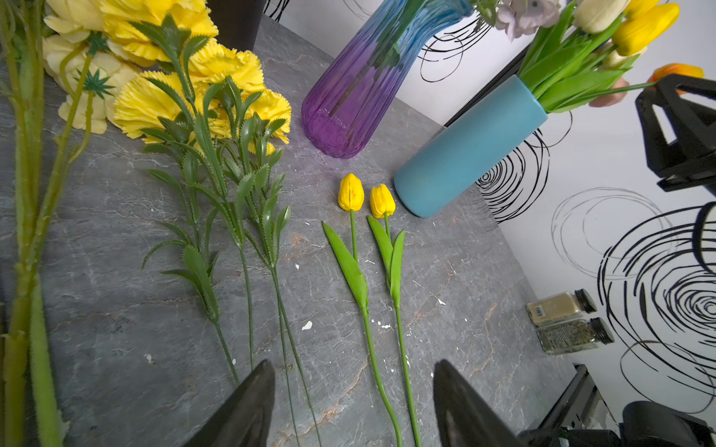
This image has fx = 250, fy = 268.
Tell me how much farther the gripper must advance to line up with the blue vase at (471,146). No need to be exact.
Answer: 30 centimetres
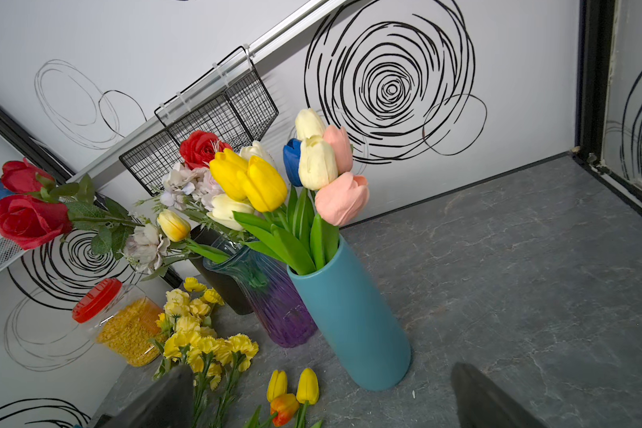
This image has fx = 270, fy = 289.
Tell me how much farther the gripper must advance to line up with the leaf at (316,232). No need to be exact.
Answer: 16 centimetres
